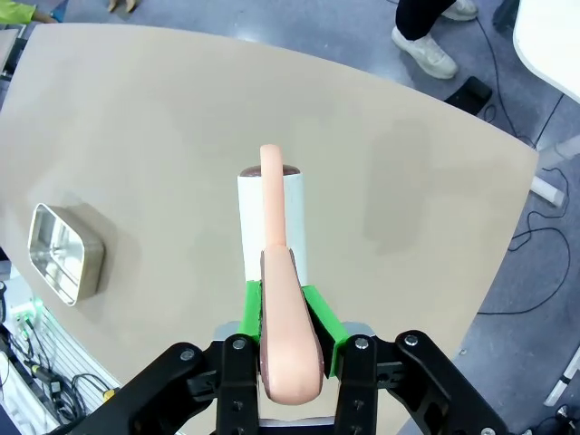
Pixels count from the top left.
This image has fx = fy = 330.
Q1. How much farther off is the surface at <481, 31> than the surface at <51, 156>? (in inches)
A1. It's 20 in deeper.

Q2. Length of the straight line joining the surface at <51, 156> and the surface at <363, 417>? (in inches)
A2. The distance is about 28 in.

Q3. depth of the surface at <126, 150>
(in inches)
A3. Looks like 19 in.

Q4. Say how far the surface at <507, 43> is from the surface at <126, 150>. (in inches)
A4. roughly 57 in

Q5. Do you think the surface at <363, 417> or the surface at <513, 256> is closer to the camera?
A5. The surface at <363, 417>, it seems.

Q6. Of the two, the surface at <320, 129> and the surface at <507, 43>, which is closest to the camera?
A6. That's the surface at <320, 129>.

